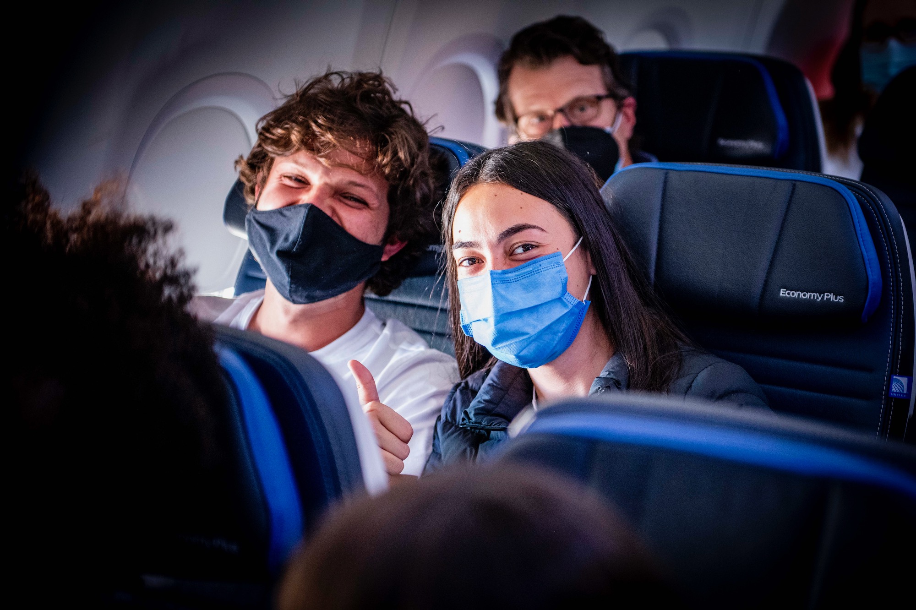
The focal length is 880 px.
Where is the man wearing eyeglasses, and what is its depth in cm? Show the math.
Location: (565, 85)
Opposite edges: (508, 48), (653, 158)
Size in the image = sqrt((653 - 508)^2 + (158 - 48)^2) = 182 px
Real size: about 27.3 cm
Distance = focal length * real size / size in the image = 880 * 27.3 / 182 = 132.0 cm
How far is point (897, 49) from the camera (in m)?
1.771
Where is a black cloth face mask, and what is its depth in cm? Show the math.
Location: (308, 253)
Opposite edges: (244, 227), (373, 275)
Size in the image = sqrt((373 - 244)^2 + (275 - 227)^2) = 138 px
Real size: about 14.4 cm
Distance = focal length * real size / size in the image = 880 * 14.4 / 138 = 91.8 cm
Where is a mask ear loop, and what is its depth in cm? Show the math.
Location: (589, 276)
Opposite edges: (573, 245), (587, 299)
Size in the image = sqrt((587 - 573)^2 + (299 - 245)^2) = 56 px
Real size: about 5.4 cm
Distance = focal length * real size / size in the image = 880 * 5.4 / 56 = 84.9 cm
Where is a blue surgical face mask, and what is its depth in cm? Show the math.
Location: (523, 310)
Opposite edges: (460, 318), (590, 302)
Size in the image = sqrt((590 - 460)^2 + (318 - 302)^2) = 131 px
Real size: about 12.3 cm
Distance = focal length * real size / size in the image = 880 * 12.3 / 131 = 82.6 cm
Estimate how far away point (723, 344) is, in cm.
85.7
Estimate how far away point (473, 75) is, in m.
1.607
